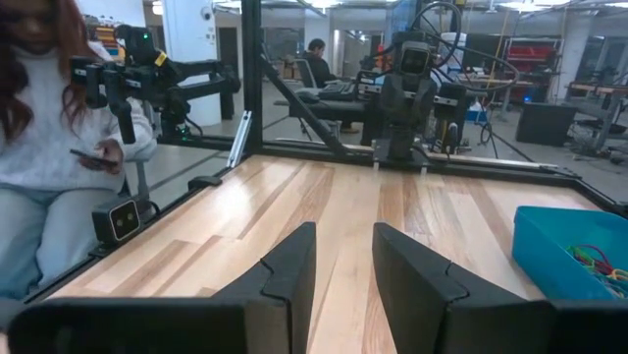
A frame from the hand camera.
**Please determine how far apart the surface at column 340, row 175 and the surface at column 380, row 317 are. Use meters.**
0.399 m.

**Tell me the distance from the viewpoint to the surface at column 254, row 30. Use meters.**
0.699 m.

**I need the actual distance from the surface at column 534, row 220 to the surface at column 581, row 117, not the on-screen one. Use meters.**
4.456 m.

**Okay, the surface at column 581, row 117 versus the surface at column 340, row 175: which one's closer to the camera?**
The surface at column 340, row 175.

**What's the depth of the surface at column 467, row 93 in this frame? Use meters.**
0.551 m.

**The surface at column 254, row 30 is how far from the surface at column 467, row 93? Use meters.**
0.462 m.

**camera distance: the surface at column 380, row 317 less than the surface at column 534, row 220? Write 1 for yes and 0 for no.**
1

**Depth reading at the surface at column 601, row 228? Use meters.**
0.410 m.

